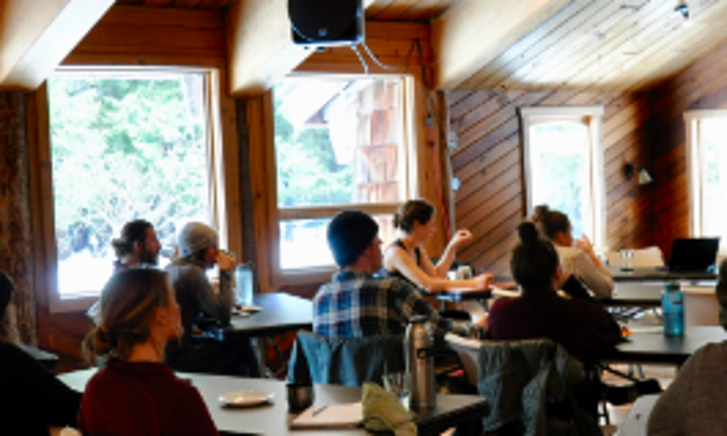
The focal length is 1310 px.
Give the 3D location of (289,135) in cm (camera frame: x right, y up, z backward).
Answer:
(-50, 57, -919)

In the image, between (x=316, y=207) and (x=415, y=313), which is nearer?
(x=415, y=313)

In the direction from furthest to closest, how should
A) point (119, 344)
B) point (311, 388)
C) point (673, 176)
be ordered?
point (673, 176) > point (311, 388) > point (119, 344)

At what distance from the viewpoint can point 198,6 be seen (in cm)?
857

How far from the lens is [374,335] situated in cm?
481

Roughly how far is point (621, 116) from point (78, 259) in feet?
18.5

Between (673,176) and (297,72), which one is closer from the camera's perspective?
(297,72)

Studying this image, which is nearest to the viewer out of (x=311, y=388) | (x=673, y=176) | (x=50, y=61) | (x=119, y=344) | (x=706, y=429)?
(x=706, y=429)

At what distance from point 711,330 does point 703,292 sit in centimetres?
104

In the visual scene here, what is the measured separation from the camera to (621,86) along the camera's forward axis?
1169 cm

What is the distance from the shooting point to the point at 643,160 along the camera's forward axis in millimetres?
12088

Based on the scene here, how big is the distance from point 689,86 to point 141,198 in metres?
5.65

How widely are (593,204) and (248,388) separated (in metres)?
7.52

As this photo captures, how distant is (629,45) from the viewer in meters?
10.7

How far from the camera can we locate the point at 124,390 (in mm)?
3272

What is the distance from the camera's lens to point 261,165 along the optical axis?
8878 mm

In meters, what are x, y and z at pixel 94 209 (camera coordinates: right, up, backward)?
(-1.63, 0.05, -8.18)

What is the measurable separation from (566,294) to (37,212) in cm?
381

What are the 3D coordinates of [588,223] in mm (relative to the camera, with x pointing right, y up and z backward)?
(1995, -48, -11517)

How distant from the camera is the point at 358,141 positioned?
954 cm

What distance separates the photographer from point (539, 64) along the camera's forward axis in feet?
33.9

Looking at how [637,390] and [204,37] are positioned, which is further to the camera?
[204,37]

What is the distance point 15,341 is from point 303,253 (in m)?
5.26
